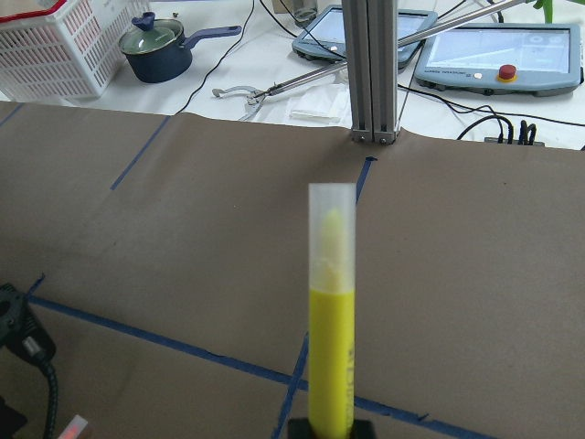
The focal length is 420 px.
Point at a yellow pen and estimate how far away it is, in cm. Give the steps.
Pixel: (332, 200)
Edge pixels: (309, 311), (354, 311)
Apparent span = 354 − 309 = 45 px
Physical span ≈ 1.3 cm
Distance = focal length × physical span ÷ apparent span = 420 × 1.3 ÷ 45 = 12.1 cm
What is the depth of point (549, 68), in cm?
80.0
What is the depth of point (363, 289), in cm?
49.7
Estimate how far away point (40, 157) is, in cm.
79.3
